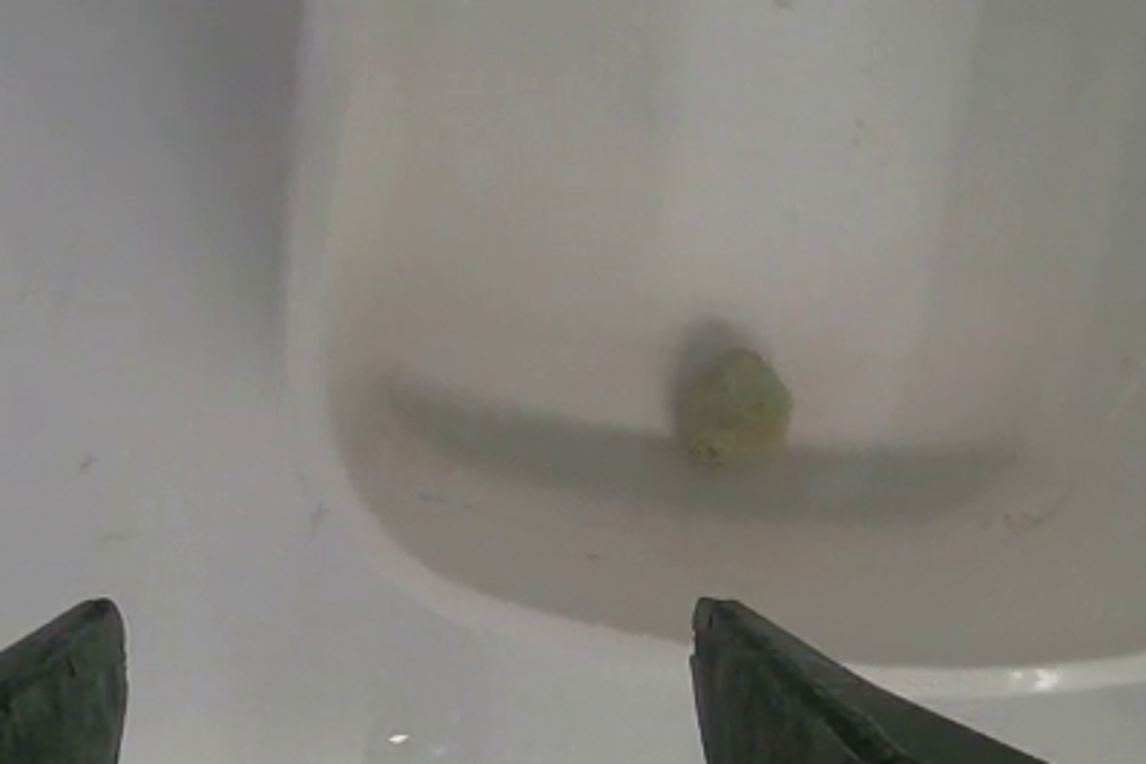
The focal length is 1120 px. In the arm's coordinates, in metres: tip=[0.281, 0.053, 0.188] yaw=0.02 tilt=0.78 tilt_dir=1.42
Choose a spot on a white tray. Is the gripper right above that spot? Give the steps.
White tray: pixel (934, 96)
Spot straight below the gripper: (338, 524)
Gap right in the image ~ 0.190 m
Gap up in the image ~ 0.114 m
Image right, in the arm's axes = (cos(yaw), sin(yaw)) = (cos(0.02), sin(0.02)) = (1.000, 0.020)
Image up, in the arm's axes = (-sin(yaw), cos(yaw)) = (-0.020, 1.000)
Move = gap right * image right + gap up * image up = 0.190 * (1.000, 0.020) + 0.114 * (-0.020, 1.000) = (0.188, 0.118) m
New position = tip + move = (0.281, 0.053) + (0.188, 0.118) = (0.469, 0.171) m
Length of the move = sqrt(0.188**2 + 0.118**2) = 0.222 m
Lined up (within 0.02 m)? 0.222 >= 0.02, so no
